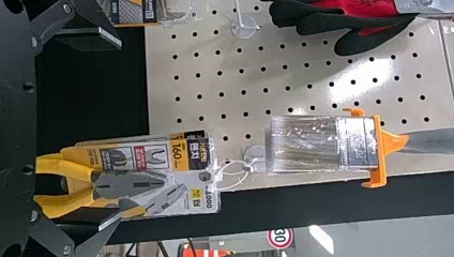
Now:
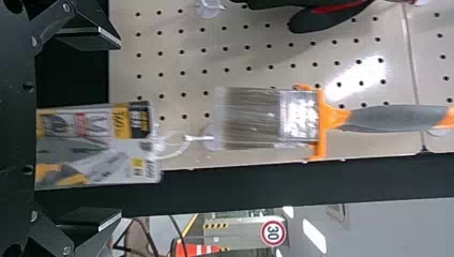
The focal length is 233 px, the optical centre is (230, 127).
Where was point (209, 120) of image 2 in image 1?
[250, 141]
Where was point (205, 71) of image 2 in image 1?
[243, 92]
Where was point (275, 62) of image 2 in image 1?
[314, 81]
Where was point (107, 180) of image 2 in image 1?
[166, 212]
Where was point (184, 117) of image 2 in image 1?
[225, 138]
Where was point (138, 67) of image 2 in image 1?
[176, 90]
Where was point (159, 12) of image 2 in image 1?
[194, 33]
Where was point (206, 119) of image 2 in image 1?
[247, 140]
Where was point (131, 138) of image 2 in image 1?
[190, 170]
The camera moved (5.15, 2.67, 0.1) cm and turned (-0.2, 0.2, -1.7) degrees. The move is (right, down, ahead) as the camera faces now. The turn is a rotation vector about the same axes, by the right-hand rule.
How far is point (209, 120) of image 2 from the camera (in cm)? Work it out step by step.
In image 1: (250, 141)
Lens distortion: small
With the camera's turn undone = (250, 141) rotated by (0.2, -0.2, 1.7) degrees = (249, 141)
Parallax in x = 249 - 209 = 40 px
Pixels from centre = 249 - 230 = 19 px
Depth = (focal length * move right - pixels from centre * move ahead) / parallax = (233 * 5.15 - 19 * 0.1) / 40 = (1199.95 - 1.9) / 40 = 1198.05 / 40 = 30.0 cm
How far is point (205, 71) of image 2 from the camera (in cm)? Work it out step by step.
In image 1: (243, 92)
Lens distortion: small
With the camera's turn undone = (243, 92) rotated by (0.2, -0.2, 1.7) degrees = (243, 92)
Parallax in x = 243 - 205 = 38 px
Pixels from centre = 243 - 230 = 13 px
Depth = (focal length * move right - pixels from centre * move ahead) / parallax = (233 * 5.15 - 13 * 0.1) / 38 = (1199.95 - 1.3) / 38 = 1198.65 / 38 = 31.5 cm
